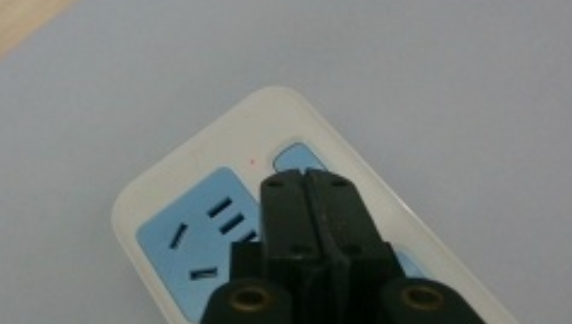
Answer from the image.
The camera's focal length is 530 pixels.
What depth does the camera see the spot at (401, 243) at in inches? Roughly is fine. Approx. 5 inches
Could you estimate how far the spot at (290, 177) is from the camera in inches? Roughly is fine. Approx. 5 inches
Please report the distance between the lens and the spot at (167, 288). [inches] Roughly is fine. Approx. 6 inches
Distance, the spot at (167, 288) to the spot at (339, 27) in inches? Roughly is fine. Approx. 5 inches
What distance is the spot at (88, 293) from the camera at in inches? Roughly is fine. Approx. 7 inches
Does the spot at (276, 35) lie farther from the camera than the spot at (90, 322)? Yes
